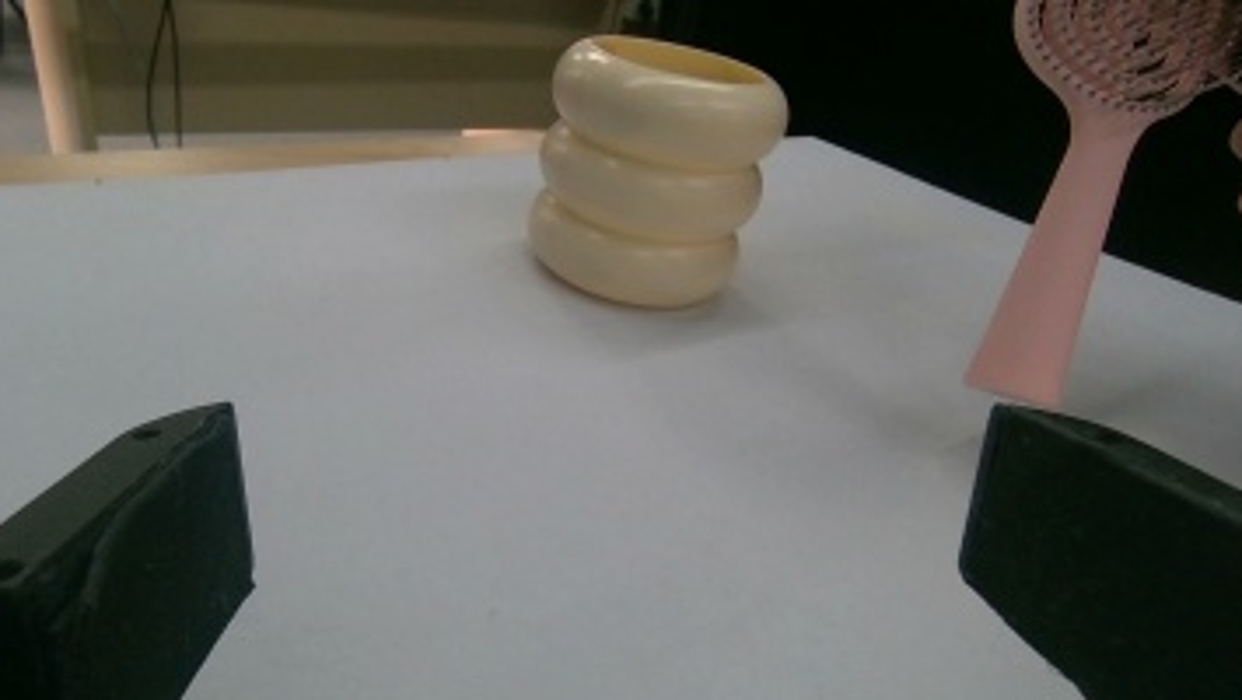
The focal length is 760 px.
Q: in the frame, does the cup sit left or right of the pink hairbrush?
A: left
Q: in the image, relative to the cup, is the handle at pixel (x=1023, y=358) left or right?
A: right
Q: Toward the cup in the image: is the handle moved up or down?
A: up
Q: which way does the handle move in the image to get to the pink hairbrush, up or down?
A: up
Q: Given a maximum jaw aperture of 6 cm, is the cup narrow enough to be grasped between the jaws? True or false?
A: false
